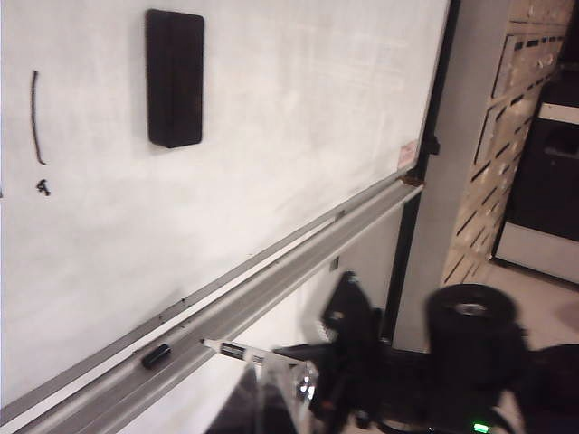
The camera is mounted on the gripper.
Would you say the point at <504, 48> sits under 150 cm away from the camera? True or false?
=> true
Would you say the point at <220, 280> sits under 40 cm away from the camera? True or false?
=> false
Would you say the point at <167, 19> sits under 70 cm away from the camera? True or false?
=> true
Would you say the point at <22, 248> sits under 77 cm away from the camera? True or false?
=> true
